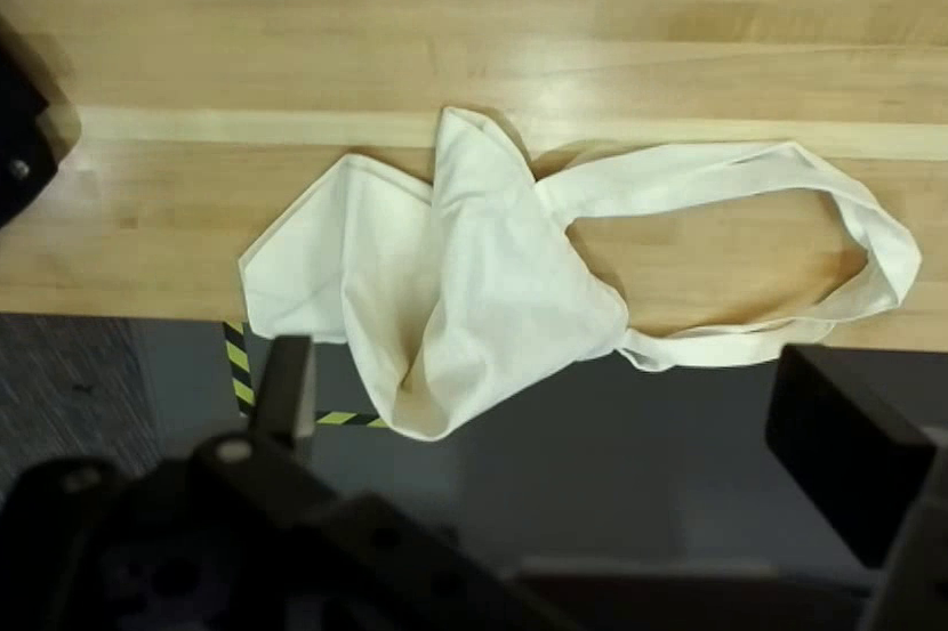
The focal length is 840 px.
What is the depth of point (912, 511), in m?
0.096
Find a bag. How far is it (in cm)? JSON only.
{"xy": [407, 268], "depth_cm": 62.5}
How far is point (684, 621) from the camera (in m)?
0.087
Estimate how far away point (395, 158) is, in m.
0.583
